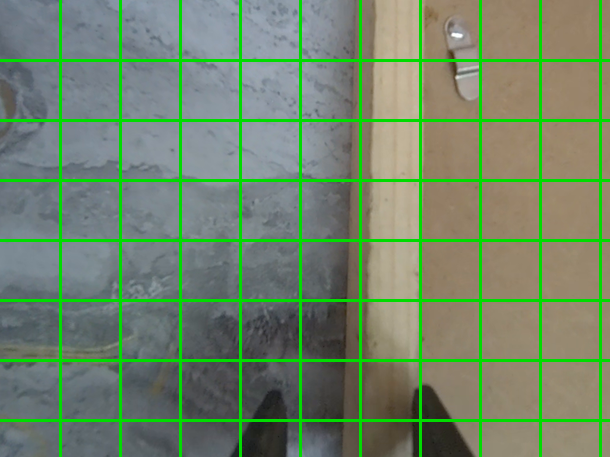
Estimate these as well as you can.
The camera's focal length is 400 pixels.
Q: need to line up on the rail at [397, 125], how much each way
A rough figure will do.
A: 1 centimetre to the right, 5 centimetres up
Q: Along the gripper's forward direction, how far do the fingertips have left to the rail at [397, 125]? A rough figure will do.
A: about 4 centimetres
